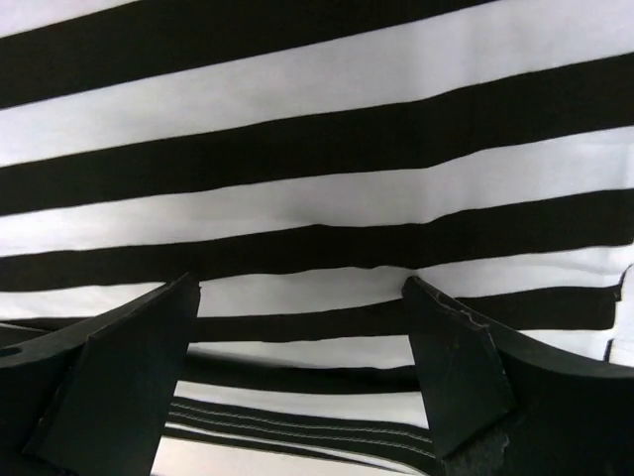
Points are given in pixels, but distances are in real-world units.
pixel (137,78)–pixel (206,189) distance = 42 mm
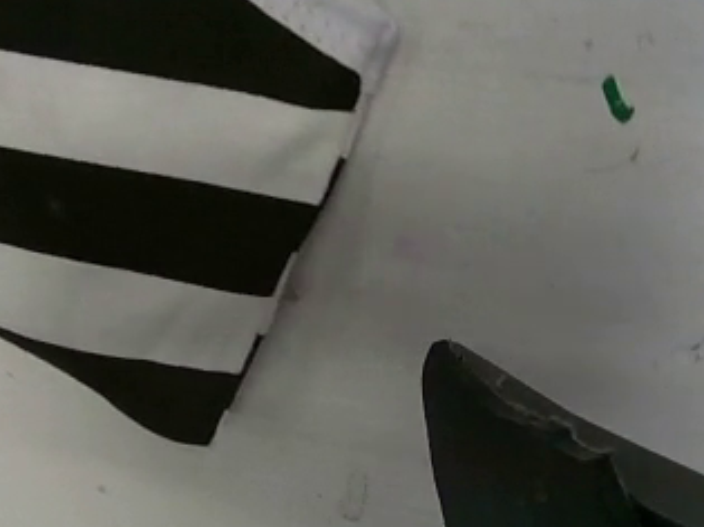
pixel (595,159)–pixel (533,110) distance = 14 mm
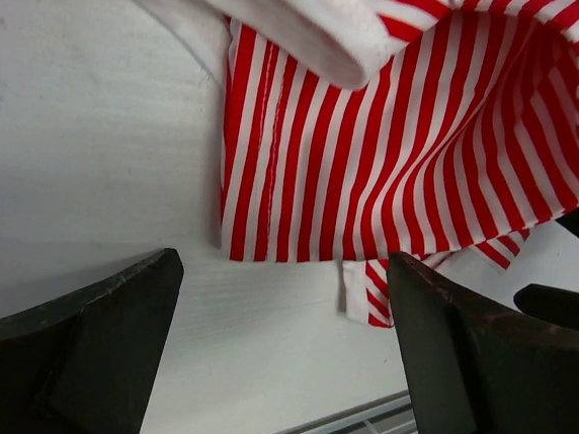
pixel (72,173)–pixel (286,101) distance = 73 mm
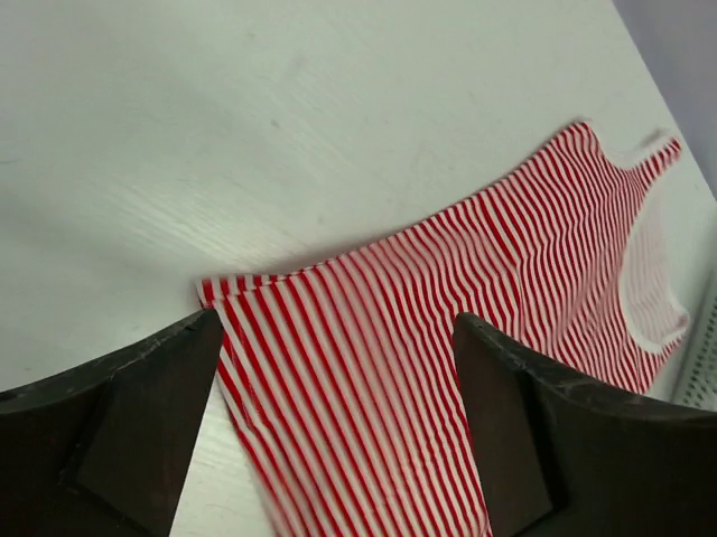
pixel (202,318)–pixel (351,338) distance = 177 mm
